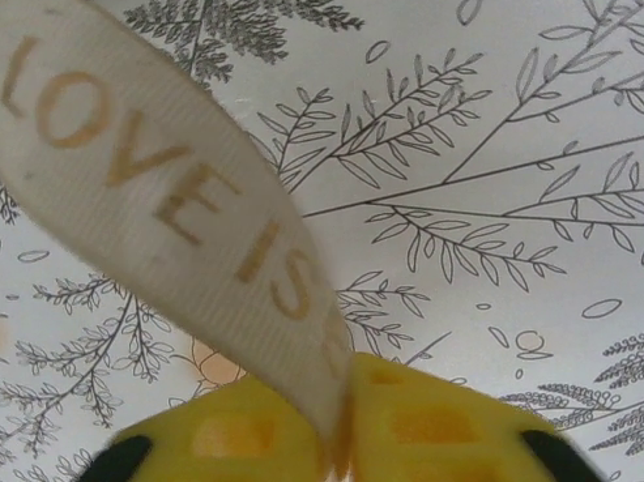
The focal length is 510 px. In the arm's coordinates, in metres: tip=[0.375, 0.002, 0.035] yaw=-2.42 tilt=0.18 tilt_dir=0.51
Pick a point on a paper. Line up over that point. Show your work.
Paper: pixel (523, 216)
Spot straight below the gripper: (350, 301)
Error right in the image ~ 0.034 m
Error up in the image ~ 0.023 m
Image right, in the arm's axes = (cos(yaw), sin(yaw)) = (cos(-2.42), sin(-2.42)) = (-0.751, -0.661)
Image up, in the arm's axes = (-sin(yaw), cos(yaw)) = (0.661, -0.751)
Move = error right * image right + error up * image up = 0.034 * (-0.751, -0.661) + 0.023 * (0.661, -0.751) = (-0.010, -0.040) m
Goal = tip + move = (0.375, 0.002) + (-0.010, -0.040) = (0.365, -0.038) m
Length of the move = sqrt((-0.010)**2 + (-0.040)**2) = 0.041 m
Lined up before moving (within 0.02 m)? 0.041 >= 0.02, so no
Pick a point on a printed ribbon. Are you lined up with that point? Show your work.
Printed ribbon: pixel (107, 144)
Spot straight below the gripper: (350, 301)
Error right in the image ~ -0.026 m
Error up in the image ~ 0.049 m
Image right, in the arm's axes = (cos(yaw), sin(yaw)) = (cos(-2.42), sin(-2.42)) = (-0.751, -0.661)
Image up, in the arm's axes = (-sin(yaw), cos(yaw)) = (0.661, -0.751)
Move = error right * image right + error up * image up = -0.026 * (-0.751, -0.661) + 0.049 * (0.661, -0.751) = (0.052, -0.020) m
Goal = tip + move = (0.375, 0.002) + (0.052, -0.020) = (0.427, -0.018) m
Length of the move = sqrt(0.052**2 + (-0.020)**2) = 0.056 m
Lined up (within 0.02 m)? 0.056 >= 0.02, so no
